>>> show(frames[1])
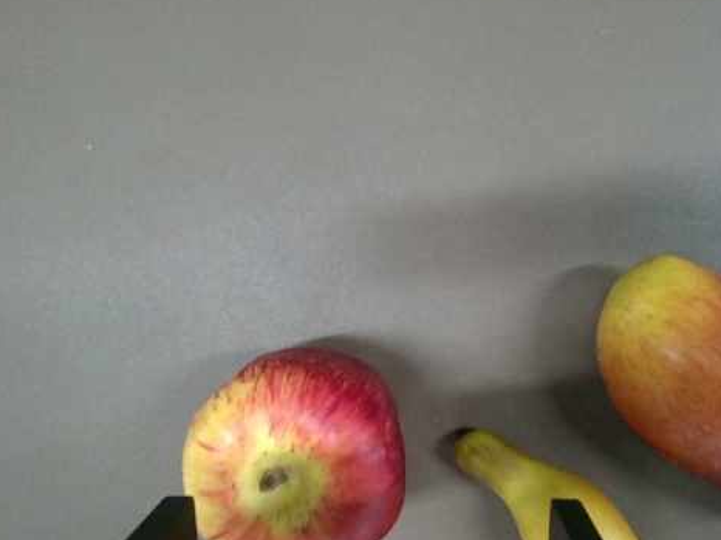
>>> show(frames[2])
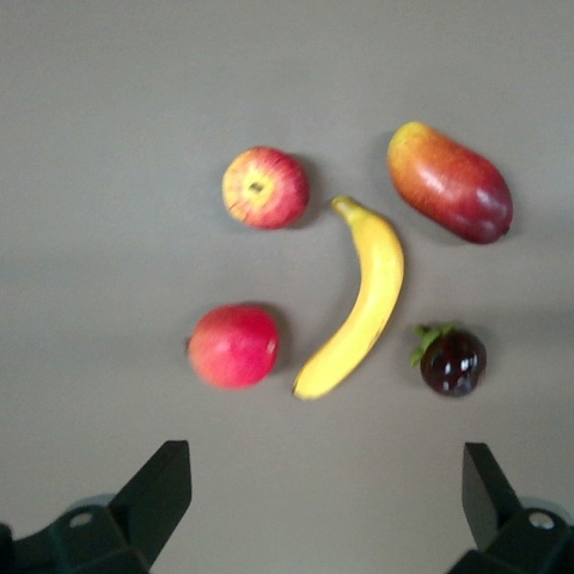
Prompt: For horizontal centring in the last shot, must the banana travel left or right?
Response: left

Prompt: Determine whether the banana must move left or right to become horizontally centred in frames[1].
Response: left

